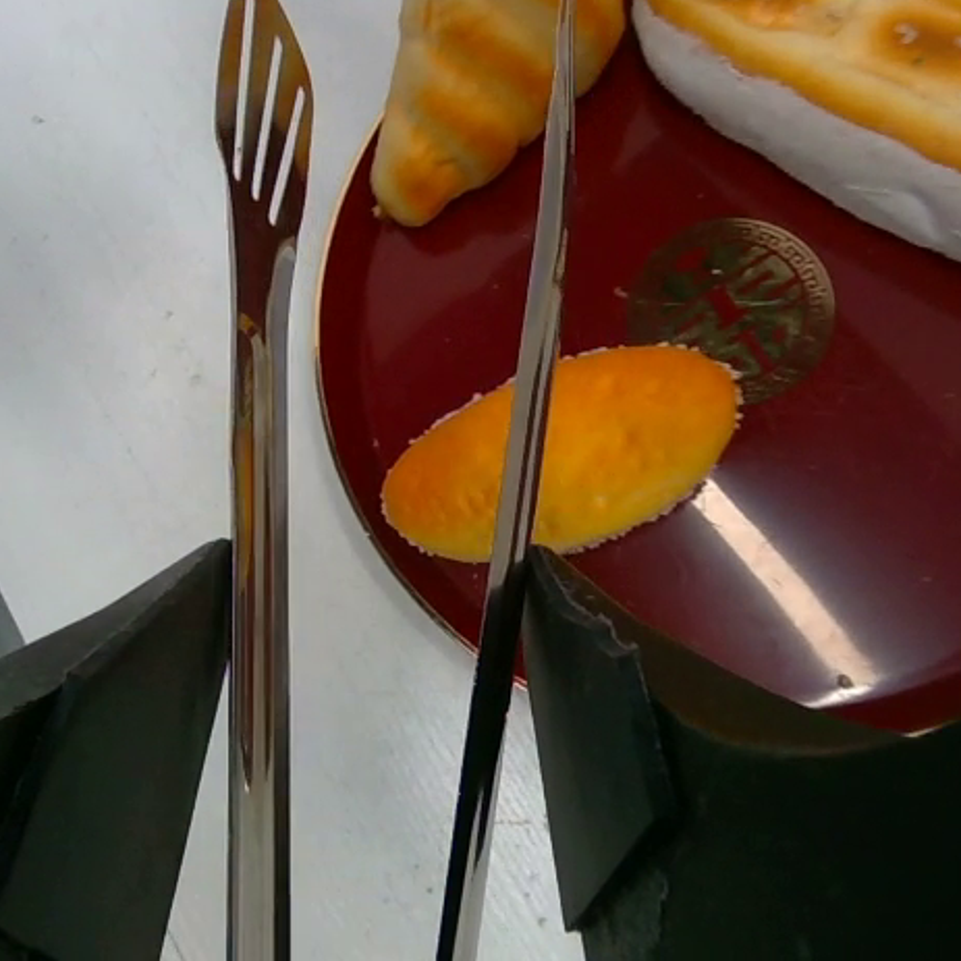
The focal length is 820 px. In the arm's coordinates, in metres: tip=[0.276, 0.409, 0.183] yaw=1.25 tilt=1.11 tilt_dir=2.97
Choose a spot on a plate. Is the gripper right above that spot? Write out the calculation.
Plate: pixel (870, 561)
Going straight down, the gripper lands at: (519, 602)
Error right in the image ~ 0.118 m
Error up in the image ~ 0.012 m
Image right, in the arm's axes = (cos(yaw), sin(yaw)) = (cos(1.25), sin(1.25)) = (0.315, 0.949)
Image up, in the arm's axes = (-sin(yaw), cos(yaw)) = (-0.949, 0.315)
Move = error right * image right + error up * image up = 0.118 * (0.315, 0.949) + 0.012 * (-0.949, 0.315) = (0.026, 0.116) m
Goal = tip + move = (0.276, 0.409) + (0.026, 0.116) = (0.302, 0.525) m
Distance to move = sqrt(0.026**2 + 0.116**2) = 0.119 m
Lined up (within 0.02 m)? 0.119 >= 0.02, so no
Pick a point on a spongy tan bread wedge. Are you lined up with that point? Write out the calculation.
Spongy tan bread wedge: pixel (474, 69)
Going straight down, the gripper lands at: (519, 602)
Error right in the image ~ -0.001 m
Error up in the image ~ 0.175 m
Image right, in the arm's axes = (cos(yaw), sin(yaw)) = (cos(1.25), sin(1.25)) = (0.315, 0.949)
Image up, in the arm's axes = (-sin(yaw), cos(yaw)) = (-0.949, 0.315)
Move = error right * image right + error up * image up = -0.001 * (0.315, 0.949) + 0.175 * (-0.949, 0.315) = (-0.166, 0.054) m
Goal = tip + move = (0.276, 0.409) + (-0.166, 0.054) = (0.110, 0.463) m
Distance to move = sqrt((-0.166)**2 + 0.054**2) = 0.175 m
Lined up (within 0.02 m)? 0.175 >= 0.02, so no
